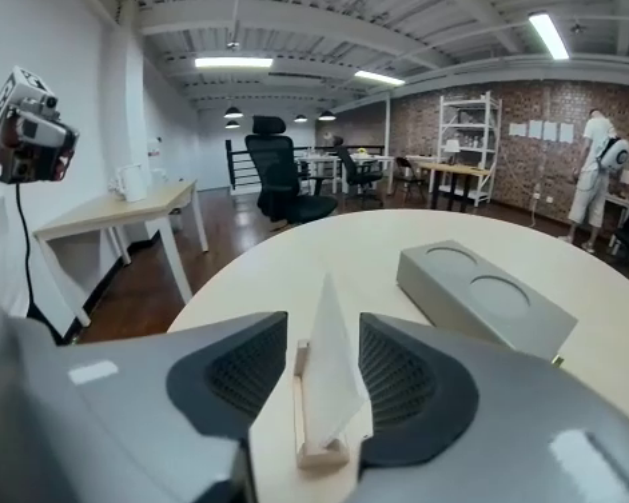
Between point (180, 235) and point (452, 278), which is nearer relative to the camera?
point (452, 278)

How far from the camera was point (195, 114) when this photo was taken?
4930 millimetres

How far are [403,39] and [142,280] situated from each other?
15.737ft

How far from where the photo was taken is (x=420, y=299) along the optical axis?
0.273 m

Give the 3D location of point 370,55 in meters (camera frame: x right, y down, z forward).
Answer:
(1.144, -3.944, 2.840)

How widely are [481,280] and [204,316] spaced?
0.398 m

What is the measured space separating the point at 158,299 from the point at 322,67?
5201mm

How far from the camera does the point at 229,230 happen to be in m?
2.511

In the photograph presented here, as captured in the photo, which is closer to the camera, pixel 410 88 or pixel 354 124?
pixel 410 88

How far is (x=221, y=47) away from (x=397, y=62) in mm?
3596

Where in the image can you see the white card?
(327, 371)

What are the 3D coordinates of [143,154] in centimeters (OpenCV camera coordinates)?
(-208.4, -108.0, 182.4)

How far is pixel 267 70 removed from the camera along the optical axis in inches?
131.64

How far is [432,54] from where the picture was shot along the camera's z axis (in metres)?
2.243

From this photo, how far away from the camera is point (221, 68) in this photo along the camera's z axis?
300.1 cm

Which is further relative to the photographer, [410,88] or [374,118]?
[374,118]

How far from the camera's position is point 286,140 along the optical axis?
1.604 metres

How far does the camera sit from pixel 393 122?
4627 millimetres
